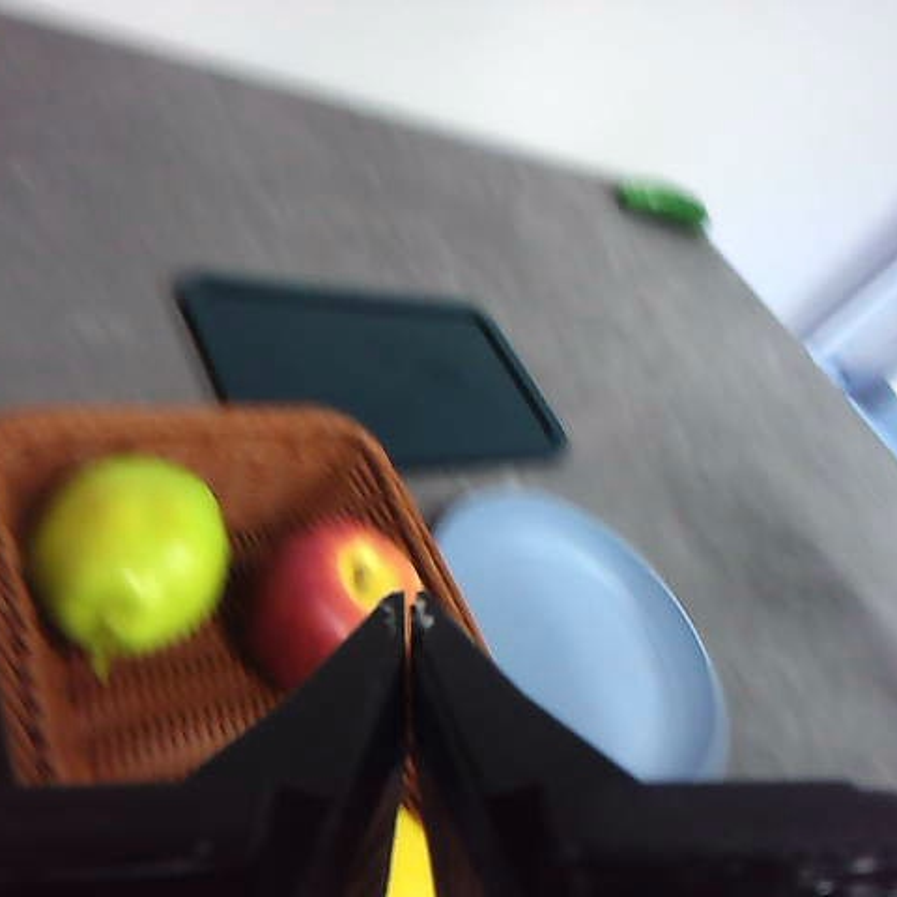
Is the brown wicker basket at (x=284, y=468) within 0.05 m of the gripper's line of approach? nope
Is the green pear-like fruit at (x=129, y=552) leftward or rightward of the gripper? That's left.
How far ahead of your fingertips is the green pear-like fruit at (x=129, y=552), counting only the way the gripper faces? I'd say 0.151 m.
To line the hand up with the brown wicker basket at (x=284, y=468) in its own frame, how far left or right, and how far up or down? The sideways and vertical offset from the gripper's axis to the brown wicker basket at (x=284, y=468) is 0.061 m left and 0.084 m down.
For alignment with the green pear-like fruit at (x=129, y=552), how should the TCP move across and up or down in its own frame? The gripper should go 0.097 m left and 0.066 m down.
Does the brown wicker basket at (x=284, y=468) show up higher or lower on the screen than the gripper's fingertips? The brown wicker basket at (x=284, y=468) is higher in the 2D image.
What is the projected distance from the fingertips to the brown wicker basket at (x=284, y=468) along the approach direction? Around 0.274 m to go.
